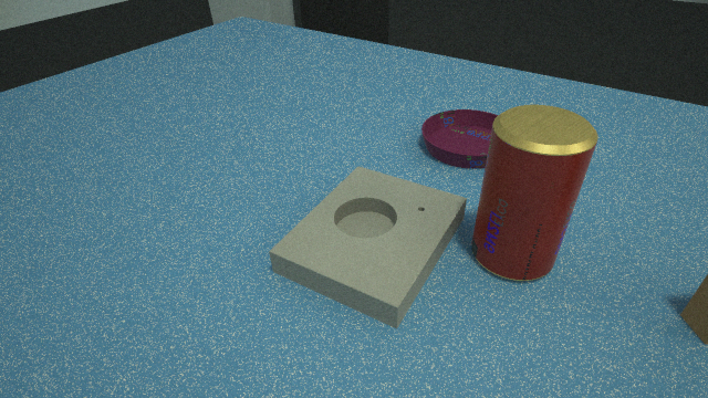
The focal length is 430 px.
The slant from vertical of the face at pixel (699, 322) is 0°.
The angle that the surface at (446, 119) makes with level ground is 72°.
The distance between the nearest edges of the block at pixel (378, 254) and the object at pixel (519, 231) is 0.017m.
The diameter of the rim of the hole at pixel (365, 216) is 0.054m.
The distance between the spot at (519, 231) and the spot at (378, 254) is 0.104m.
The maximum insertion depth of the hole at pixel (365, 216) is 0.016m.
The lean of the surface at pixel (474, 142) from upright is 90°.
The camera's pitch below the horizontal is 37°.
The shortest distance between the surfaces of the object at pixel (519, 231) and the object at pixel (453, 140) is 0.091m.
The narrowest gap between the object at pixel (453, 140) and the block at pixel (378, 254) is 0.073m.
